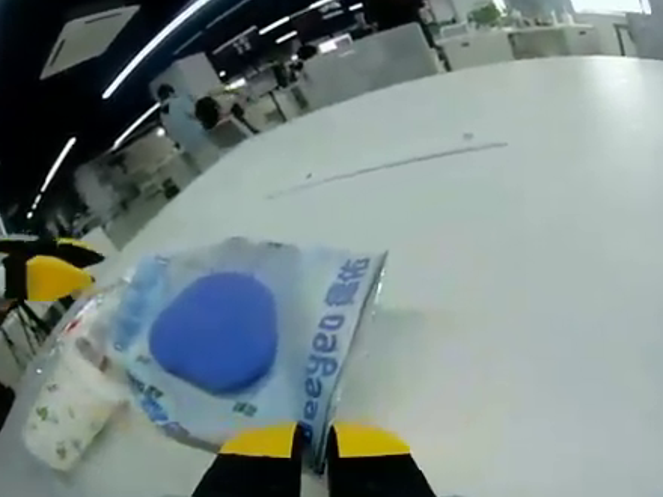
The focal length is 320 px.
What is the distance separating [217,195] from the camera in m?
0.560

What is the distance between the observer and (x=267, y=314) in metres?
0.161

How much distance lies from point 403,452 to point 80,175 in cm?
579.3

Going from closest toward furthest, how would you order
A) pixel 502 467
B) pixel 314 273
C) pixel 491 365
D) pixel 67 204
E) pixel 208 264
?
1. pixel 502 467
2. pixel 491 365
3. pixel 314 273
4. pixel 208 264
5. pixel 67 204

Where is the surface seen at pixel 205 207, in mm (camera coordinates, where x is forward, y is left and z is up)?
(529, 219, 76)

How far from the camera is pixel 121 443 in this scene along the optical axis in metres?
0.152

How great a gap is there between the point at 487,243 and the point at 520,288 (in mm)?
43

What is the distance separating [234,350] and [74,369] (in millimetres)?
127

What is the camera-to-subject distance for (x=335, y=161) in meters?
0.415

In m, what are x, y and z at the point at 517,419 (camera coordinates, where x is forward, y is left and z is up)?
(0.093, -0.072, -0.062)

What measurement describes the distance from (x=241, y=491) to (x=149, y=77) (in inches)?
220.66

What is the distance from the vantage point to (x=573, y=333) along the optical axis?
0.353 feet

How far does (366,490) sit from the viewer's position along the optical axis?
5.9 centimetres

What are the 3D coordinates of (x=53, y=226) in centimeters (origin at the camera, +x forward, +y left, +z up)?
(369.2, 444.1, 49.1)

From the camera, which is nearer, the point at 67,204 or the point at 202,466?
the point at 202,466

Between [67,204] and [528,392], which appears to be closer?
[528,392]

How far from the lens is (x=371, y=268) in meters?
0.144

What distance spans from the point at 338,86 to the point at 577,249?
106.4cm

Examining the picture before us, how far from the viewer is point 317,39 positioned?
9.133 feet

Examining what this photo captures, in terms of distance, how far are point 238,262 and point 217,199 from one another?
37.7 centimetres

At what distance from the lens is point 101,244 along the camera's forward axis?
167.0 centimetres

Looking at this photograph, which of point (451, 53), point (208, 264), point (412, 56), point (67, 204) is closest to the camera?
point (208, 264)
